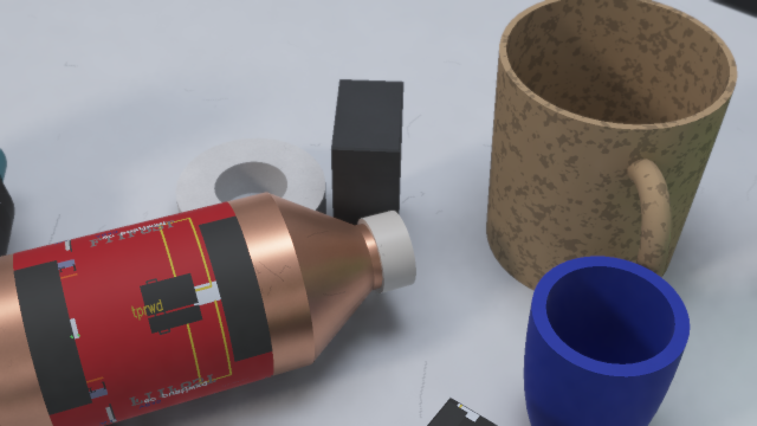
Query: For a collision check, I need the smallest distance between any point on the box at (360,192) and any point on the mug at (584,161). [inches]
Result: 1.4
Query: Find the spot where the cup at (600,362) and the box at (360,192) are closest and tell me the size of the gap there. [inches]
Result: 2.9
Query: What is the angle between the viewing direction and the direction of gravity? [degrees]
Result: 46
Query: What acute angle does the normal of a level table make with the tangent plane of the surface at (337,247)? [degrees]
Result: 48
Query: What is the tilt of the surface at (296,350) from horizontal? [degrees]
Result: 88
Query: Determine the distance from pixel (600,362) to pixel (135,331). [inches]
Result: 5.9
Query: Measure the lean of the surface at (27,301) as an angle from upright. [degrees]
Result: 73
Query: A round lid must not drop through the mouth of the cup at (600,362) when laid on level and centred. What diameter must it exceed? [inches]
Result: 1.7
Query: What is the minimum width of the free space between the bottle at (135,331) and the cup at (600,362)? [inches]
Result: 2.0
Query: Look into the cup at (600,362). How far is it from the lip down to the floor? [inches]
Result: 2.2
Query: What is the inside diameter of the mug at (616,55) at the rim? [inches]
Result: 3.3
